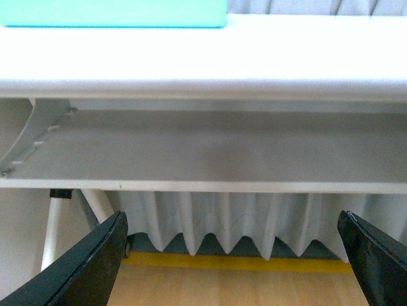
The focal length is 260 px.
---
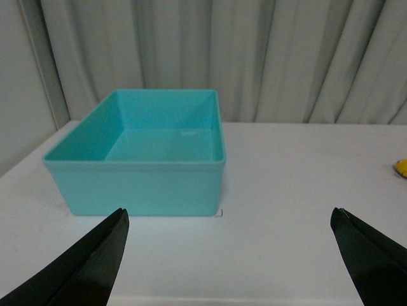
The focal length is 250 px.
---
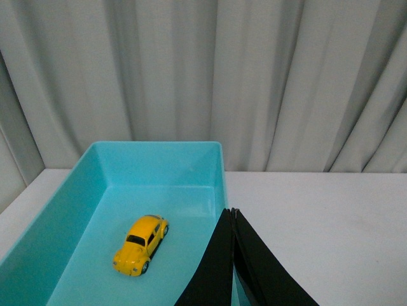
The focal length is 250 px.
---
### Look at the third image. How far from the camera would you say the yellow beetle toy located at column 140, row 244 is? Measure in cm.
The yellow beetle toy located at column 140, row 244 lies at roughly 36.2 centimeters from the camera.

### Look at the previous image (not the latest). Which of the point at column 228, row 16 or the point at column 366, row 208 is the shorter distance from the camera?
Between the point at column 228, row 16 and the point at column 366, row 208, the lens is nearest to the point at column 366, row 208.

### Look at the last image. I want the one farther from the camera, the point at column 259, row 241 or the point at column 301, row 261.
In terms of distance to the camera, between the point at column 259, row 241 and the point at column 301, row 261 the larger belongs to the point at column 301, row 261.

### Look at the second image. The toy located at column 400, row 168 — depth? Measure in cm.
From where the picture was taken, the toy located at column 400, row 168 is about 51.8 centimeters away.

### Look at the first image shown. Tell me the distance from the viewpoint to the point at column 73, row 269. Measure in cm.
The point at column 73, row 269 lies at roughly 6.8 centimeters from the camera.

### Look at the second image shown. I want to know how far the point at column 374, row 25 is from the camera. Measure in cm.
The photo places the point at column 374, row 25 at a depth of 55.2 centimeters.

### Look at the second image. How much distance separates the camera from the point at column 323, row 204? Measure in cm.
The point at column 323, row 204 appears at a camera distance of 45.3 centimeters.

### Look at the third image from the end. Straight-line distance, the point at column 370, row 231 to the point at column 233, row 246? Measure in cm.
A straight line from the point at column 370, row 231 to the point at column 233, row 246 would be 79.2 centimeters long.

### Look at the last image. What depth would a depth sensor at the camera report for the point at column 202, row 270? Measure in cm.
Looking through the camera, the point at column 202, row 270 is about 6.7 centimeters away.

